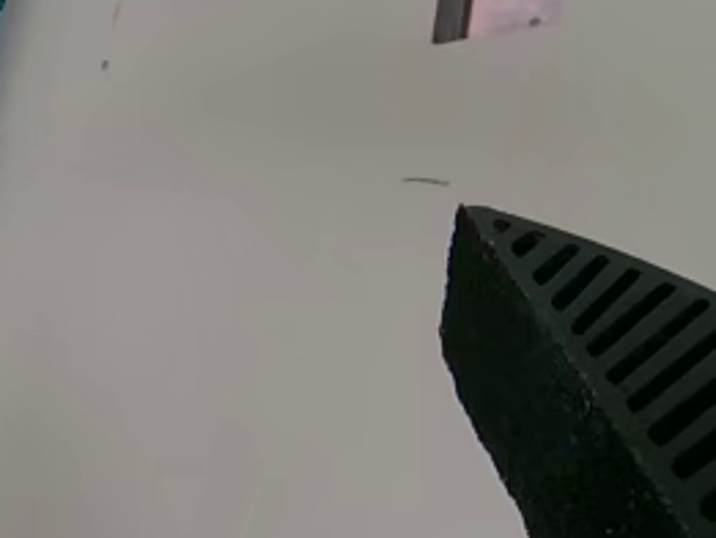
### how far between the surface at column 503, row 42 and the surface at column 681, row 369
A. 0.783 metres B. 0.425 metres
B. 0.425 metres

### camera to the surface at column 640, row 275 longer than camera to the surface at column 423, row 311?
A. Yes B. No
B. No

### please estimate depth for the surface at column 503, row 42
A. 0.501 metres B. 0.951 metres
A. 0.501 metres

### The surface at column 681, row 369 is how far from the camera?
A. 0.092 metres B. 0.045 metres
A. 0.092 metres

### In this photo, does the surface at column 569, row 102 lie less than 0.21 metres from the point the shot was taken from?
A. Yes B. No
B. No

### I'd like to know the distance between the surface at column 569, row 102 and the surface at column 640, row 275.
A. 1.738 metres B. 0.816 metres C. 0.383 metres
C. 0.383 metres

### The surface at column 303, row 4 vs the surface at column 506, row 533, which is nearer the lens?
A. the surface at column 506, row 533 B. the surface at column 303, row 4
A. the surface at column 506, row 533

